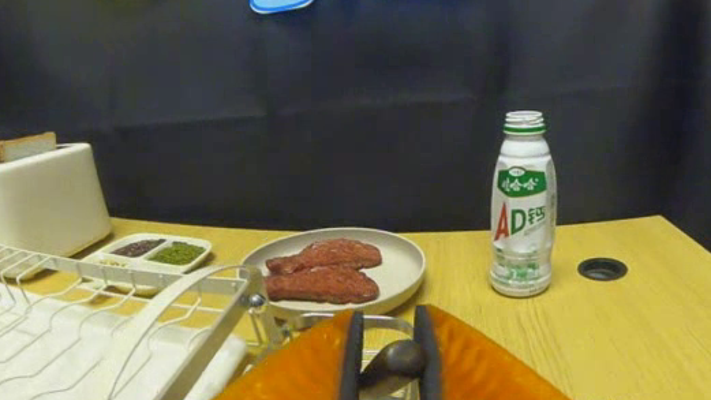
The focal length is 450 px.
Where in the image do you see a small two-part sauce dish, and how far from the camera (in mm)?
(150, 253), 570 mm

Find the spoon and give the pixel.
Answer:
[393,362]

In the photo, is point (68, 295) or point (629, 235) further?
point (629, 235)

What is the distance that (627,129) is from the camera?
1.765ft

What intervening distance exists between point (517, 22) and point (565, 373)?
49.0 cm

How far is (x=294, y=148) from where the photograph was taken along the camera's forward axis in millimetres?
650

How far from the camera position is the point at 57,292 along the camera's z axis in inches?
17.79

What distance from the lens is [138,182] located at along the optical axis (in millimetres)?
738

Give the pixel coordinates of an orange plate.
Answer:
(490, 381)

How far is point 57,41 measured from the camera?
69.0 cm

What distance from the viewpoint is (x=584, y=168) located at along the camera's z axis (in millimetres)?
570

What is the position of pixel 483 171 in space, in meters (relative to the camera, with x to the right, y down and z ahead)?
(0.178, -0.043, 0.602)

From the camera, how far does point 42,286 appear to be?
1.536 ft

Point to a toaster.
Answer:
(34, 200)

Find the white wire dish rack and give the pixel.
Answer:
[22,346]

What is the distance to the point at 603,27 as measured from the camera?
497 millimetres

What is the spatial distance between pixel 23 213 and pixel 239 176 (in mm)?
342

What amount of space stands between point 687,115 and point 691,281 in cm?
31.4

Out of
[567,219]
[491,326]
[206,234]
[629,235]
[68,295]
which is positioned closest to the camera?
[491,326]

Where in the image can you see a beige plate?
[397,257]

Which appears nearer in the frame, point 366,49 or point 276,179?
point 366,49

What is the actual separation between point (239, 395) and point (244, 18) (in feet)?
2.085

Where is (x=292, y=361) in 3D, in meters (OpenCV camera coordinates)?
(-0.017, 0.050, 0.112)
